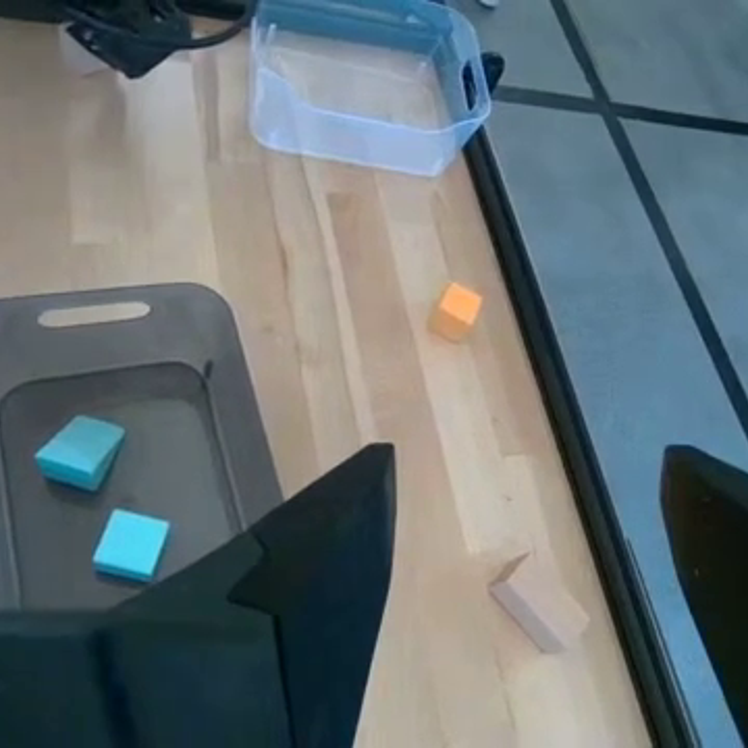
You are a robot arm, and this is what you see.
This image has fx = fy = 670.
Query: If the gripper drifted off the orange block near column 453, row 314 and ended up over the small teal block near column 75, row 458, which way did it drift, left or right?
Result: left
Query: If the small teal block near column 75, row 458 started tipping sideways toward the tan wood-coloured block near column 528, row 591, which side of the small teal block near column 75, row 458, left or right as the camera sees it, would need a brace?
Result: right
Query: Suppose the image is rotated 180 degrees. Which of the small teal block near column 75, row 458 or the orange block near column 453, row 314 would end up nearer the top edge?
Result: the small teal block
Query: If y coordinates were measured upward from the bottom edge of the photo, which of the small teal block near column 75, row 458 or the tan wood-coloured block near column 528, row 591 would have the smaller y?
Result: the tan wood-coloured block
